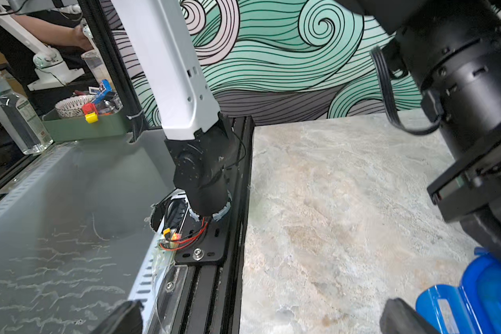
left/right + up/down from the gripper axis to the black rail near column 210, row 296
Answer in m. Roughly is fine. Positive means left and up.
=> (0.06, -0.20)
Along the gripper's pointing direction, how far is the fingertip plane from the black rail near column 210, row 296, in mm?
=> 163
